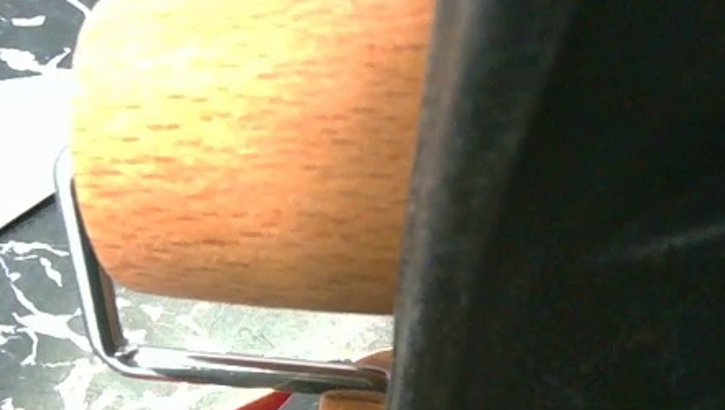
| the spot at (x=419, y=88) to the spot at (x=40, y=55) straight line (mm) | 265 |
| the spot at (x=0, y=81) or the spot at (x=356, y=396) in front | spot at (x=356, y=396) |
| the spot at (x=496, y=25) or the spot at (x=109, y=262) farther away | spot at (x=109, y=262) |
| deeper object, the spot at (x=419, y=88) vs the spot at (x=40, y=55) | spot at (x=40, y=55) |
